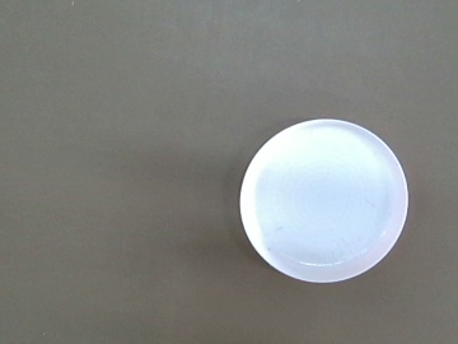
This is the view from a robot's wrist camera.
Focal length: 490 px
Estimate the camera's range to the white plate @ (323, 196). [millimetres] Use a full sentence.
The depth of the white plate @ (323, 196) is 557 millimeters.
In this image, is the white plate @ (323, 196) narrower than 400 millimeters? Reply YES or NO.
YES
